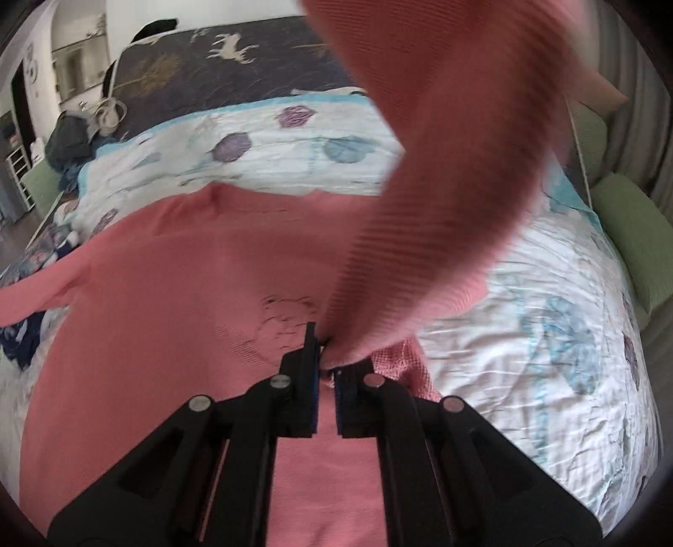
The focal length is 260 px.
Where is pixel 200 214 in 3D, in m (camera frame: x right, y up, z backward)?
(-0.136, 0.056, -0.252)

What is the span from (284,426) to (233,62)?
3.338 ft

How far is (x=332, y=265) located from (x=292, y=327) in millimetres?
60

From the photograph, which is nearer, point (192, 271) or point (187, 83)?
point (192, 271)

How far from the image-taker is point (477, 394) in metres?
0.13

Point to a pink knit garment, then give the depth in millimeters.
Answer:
[168,319], 162 millimeters

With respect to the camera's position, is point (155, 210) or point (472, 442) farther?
point (155, 210)

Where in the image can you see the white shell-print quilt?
(547, 336)

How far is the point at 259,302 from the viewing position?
0.18m

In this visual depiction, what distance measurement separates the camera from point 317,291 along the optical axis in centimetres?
18.2

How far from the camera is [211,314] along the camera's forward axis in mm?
168

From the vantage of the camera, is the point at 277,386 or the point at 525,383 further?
the point at 525,383

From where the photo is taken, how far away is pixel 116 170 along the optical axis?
546 millimetres

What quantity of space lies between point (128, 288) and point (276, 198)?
17.8cm

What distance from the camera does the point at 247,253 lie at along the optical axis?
208 mm

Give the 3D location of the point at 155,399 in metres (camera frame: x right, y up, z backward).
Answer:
(-0.107, -0.084, -0.119)

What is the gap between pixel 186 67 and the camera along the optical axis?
26.22 inches

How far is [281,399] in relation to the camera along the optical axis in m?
0.07

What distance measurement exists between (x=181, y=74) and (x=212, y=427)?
1.12m
